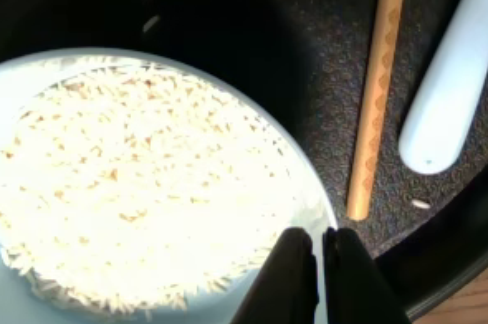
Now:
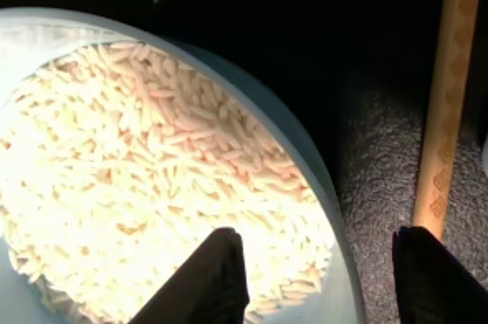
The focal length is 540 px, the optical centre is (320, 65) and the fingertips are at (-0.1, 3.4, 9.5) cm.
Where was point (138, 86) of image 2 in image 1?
[143, 102]
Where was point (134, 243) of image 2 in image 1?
[134, 229]
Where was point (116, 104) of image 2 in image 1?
[122, 117]
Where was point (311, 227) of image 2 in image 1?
[276, 204]
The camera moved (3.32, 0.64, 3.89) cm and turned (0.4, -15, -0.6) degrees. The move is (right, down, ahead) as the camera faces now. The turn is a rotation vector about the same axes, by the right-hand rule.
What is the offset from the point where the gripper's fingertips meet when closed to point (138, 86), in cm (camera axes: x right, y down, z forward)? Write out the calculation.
In image 1: (143, 102)
Lens distortion: small
Without the rotation = (143, 102) rotated by (-0.4, 15, 0.6) degrees = (290, 103)
Disparity in x = 290 - 138 = 152 px
Pixels from centre = 290 - 320 = -30 px
Depth = (focal length · move right - pixels from centre · move ahead) / disparity = (540 · 3.32 - (-30) · 3.89) / 152 = (1792.8 - (-116.7)) / 152 = 1909.5 / 152 = 12.6 cm
Right of the camera = (x - centre x) · depth / focal length = (138 - 320) · 12.6 / 540 = -4.2 cm
Down from the camera = (y - centre y) · depth / focal length = (86 - 65) · 12.6 / 540 = 0.5 cm
Offset = (right, down, depth) - fingertips = (-4.2, 0.5, 12.6) - (-0.1, 3.4, 9.5) = (-4.1, -2.9, 3.1) cm
Would the fingertips close on that exact spot? no
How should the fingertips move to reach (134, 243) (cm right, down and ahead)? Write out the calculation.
In image 1: (134, 229)
Lens distortion: small
Without the rotation = (134, 229) rotated by (-0.4, 15, 0.6) degrees = (280, 223)
Disparity in x = 280 - 134 = 146 px
Pixels from centre = 280 - 320 = -40 px
Depth = (focal length · move right - pixels from centre · move ahead) / disparity = (540 · 3.32 - (-40) · 3.89) / 146 = (1792.8 - (-155.6)) / 146 = 1948.4 / 146 = 13.3 cm
Right of the camera = (x - centre x) · depth / focal length = (134 - 320) · 13.3 / 540 = -4.6 cm
Down from the camera = (y - centre y) · depth / focal length = (243 - 65) · 13.3 / 540 = 4.4 cm
Offset = (right, down, depth) - fingertips = (-4.6, 4.4, 13.3) - (-0.1, 3.4, 9.5) = (-4.5, 1.0, 3.8) cm
Would the fingertips close on that exact spot? no
